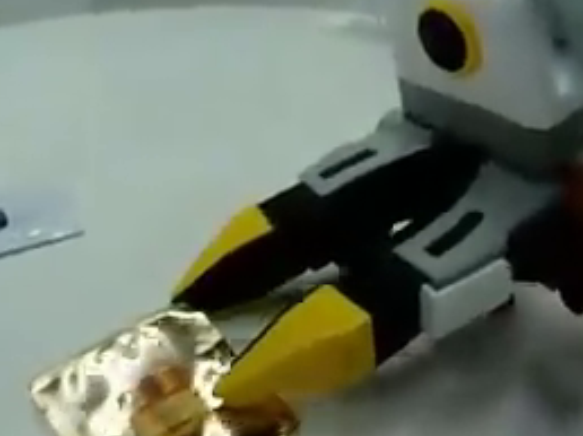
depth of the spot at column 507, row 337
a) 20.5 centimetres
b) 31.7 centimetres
a)
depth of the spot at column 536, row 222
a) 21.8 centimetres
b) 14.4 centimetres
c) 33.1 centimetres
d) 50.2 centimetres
b)
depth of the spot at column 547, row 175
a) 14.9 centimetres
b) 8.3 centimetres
a)
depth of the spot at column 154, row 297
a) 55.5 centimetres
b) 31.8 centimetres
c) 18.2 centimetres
c)
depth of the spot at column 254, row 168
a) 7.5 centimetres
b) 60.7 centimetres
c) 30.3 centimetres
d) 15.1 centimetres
c)
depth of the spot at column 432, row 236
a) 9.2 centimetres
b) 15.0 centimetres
b)
